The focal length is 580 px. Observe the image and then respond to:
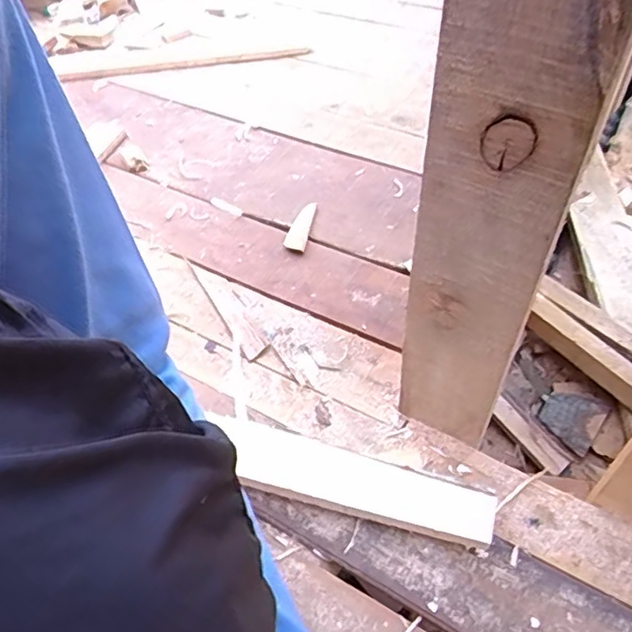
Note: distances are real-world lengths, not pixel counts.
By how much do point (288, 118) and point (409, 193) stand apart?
0.319 meters

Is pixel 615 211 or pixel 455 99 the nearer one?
pixel 455 99

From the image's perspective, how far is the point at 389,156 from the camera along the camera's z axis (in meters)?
0.890

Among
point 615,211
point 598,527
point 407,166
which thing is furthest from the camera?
point 615,211

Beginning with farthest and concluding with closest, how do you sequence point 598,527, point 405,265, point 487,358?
1. point 405,265
2. point 598,527
3. point 487,358

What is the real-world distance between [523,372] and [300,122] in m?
0.600

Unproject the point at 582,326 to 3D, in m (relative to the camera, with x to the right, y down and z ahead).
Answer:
(0.446, 0.018, 0.967)

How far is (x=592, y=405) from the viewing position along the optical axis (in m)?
0.948

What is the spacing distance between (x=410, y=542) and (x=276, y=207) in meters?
0.502

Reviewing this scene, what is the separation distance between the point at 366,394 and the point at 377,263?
0.647 ft

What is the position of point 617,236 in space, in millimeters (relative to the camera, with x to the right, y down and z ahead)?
(610, -161, 1166)

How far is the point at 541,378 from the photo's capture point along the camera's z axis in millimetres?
1032

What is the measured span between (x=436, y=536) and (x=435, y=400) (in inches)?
4.85

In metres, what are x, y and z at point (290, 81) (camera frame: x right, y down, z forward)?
(-0.048, -0.443, 1.089)

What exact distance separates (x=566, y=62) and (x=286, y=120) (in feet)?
2.659

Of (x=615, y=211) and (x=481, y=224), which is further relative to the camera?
(x=615, y=211)

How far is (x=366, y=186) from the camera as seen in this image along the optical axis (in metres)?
0.873

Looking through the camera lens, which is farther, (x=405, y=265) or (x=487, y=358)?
(x=405, y=265)

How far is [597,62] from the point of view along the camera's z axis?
27.6 cm

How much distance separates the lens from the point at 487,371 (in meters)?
0.480

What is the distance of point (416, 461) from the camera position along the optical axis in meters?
0.540

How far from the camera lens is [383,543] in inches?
20.57

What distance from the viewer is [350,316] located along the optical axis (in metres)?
0.697
